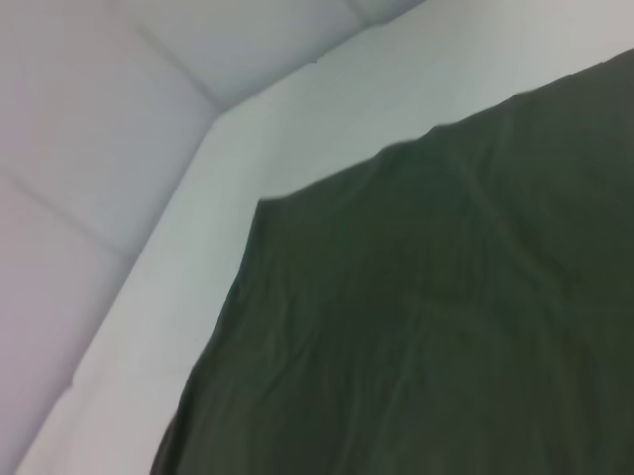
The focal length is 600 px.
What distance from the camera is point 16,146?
2.917 ft

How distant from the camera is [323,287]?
58.6cm

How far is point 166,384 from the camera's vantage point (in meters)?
0.669

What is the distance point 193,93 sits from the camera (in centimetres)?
115.3

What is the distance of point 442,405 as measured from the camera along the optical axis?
408 mm

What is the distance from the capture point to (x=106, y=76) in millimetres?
1020

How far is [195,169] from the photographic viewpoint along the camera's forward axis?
107.9 cm

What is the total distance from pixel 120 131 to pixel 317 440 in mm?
735

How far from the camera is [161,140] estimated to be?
42.51 inches

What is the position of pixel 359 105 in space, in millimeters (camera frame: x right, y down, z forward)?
(47, -178, 796)

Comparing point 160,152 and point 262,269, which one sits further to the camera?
point 160,152

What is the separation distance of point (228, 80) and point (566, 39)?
26.96 inches

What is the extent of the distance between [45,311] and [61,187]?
7.55 inches

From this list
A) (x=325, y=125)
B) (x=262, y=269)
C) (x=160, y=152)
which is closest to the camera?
(x=262, y=269)

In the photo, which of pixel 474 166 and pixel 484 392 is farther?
pixel 474 166

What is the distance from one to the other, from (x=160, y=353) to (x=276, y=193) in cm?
24.9

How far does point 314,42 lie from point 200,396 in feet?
2.081

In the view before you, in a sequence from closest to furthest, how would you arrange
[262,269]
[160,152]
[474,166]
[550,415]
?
1. [550,415]
2. [474,166]
3. [262,269]
4. [160,152]

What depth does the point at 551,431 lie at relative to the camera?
1.140ft

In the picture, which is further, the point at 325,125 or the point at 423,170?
the point at 325,125

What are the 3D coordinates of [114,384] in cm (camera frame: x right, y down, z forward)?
(-26.0, 18.1, 75.3)

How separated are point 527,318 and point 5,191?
757mm

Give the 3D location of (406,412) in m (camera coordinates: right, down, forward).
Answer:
(0.059, 0.122, 0.424)
